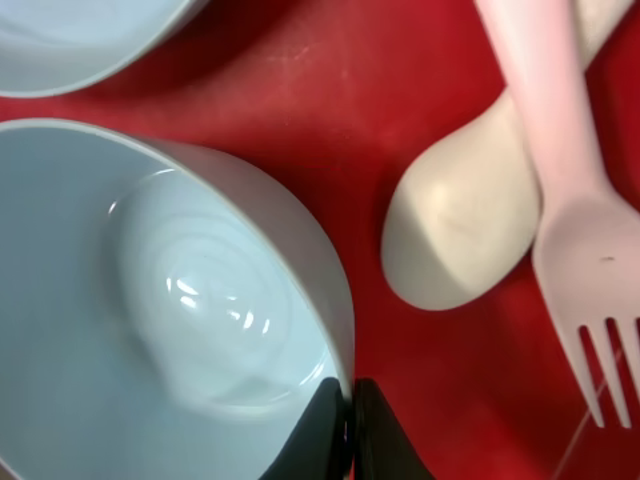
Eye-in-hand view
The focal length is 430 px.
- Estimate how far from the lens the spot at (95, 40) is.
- 130 millimeters
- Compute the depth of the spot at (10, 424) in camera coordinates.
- 122 millimeters
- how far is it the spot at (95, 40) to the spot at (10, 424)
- 110 millimeters
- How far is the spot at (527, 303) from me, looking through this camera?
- 108 millimeters
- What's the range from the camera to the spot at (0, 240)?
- 119 millimeters
